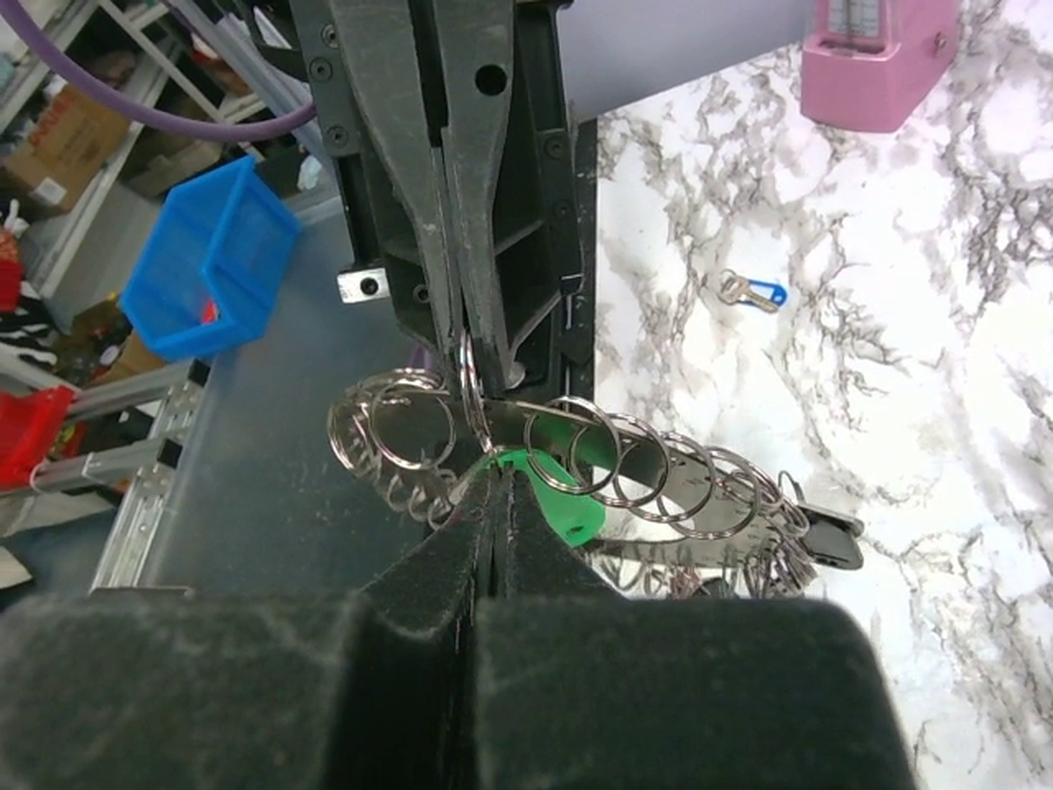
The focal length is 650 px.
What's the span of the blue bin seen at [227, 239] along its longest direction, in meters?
Approximately 0.267 m.
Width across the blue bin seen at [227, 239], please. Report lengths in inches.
That'd be about 7.4 in.
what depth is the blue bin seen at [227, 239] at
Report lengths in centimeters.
It's about 78.8 cm away.
